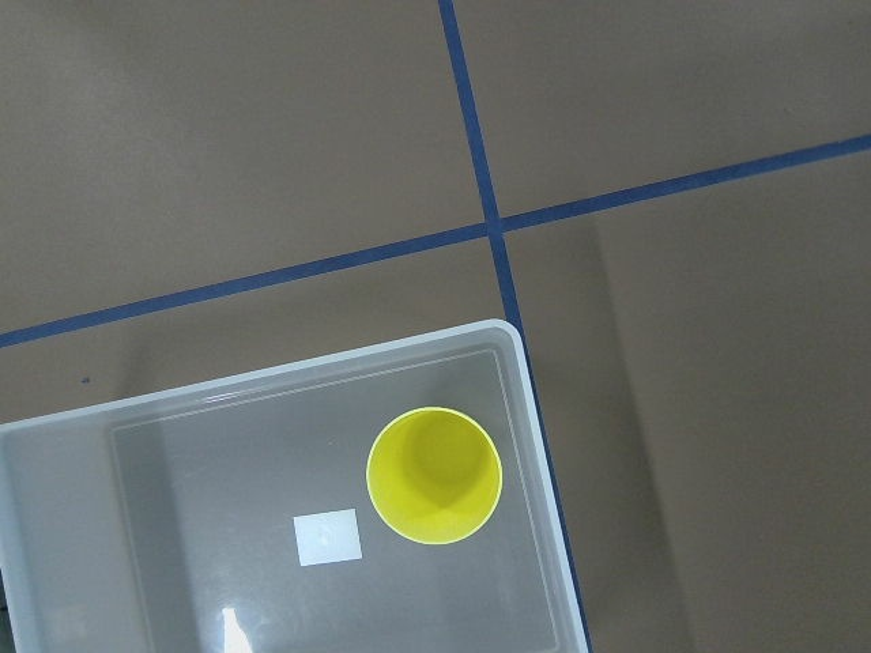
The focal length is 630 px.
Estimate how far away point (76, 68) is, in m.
0.47
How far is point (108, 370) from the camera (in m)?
0.46
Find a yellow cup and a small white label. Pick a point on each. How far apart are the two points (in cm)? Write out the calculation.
Yellow cup: pixel (433, 468), depth ≈ 43.5 cm
Small white label: pixel (328, 538), depth ≈ 44.4 cm
Offset in the image plane ≈ 8.9 cm
Depth offset = 44.4 − 43.5 = 0.9 cm
Total distance = √(offset in the image plane² + depth offset²) = √(8.9² + 0.9²) = 8.9 cm
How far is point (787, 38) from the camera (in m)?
0.42
